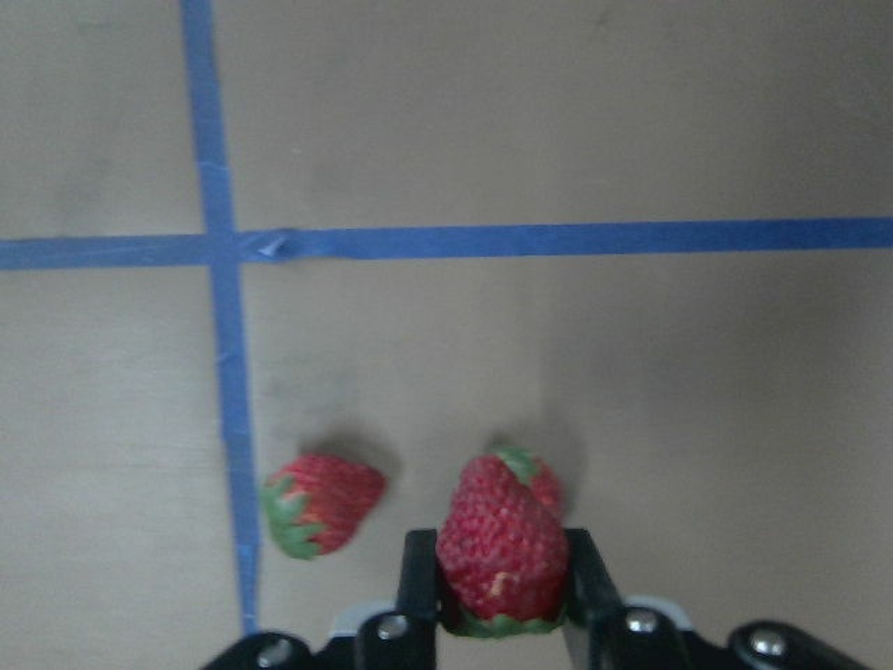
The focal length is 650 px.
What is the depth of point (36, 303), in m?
0.211
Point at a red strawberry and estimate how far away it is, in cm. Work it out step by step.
Position in the image: (317, 499)
Edges: (281, 548), (344, 460)
Size in pixels = √((344 − 281)² + (548 − 460)²) = 108 px
Real size ≈ 3.1 cm
Distance from the camera = focal length × real size / size in pixels = 650 × 3.1 / 108 = 18.7 cm
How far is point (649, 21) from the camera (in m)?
0.195
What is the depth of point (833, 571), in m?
0.223
